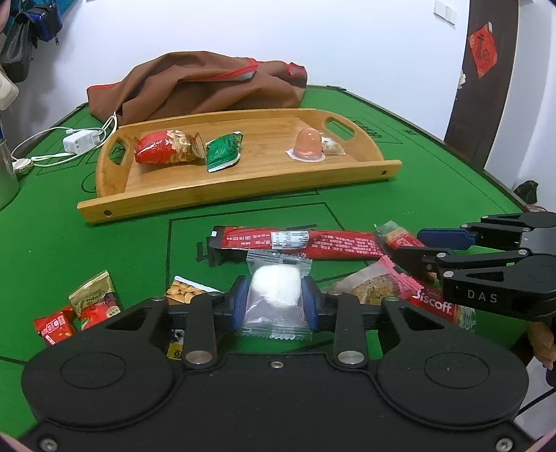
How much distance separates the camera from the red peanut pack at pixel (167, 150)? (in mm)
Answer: It's roughly 274 millimetres from the lens.
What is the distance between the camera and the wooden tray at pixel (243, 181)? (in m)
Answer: I'd estimate 0.247 metres.
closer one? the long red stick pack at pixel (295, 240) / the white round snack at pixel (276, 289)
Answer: The white round snack is closer.
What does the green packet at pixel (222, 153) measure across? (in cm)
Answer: 4.4 centimetres
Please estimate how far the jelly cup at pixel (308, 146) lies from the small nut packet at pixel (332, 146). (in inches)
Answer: Best guess: 1.7 inches.
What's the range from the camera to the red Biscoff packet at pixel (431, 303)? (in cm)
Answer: The red Biscoff packet at pixel (431, 303) sits about 15.1 centimetres away.
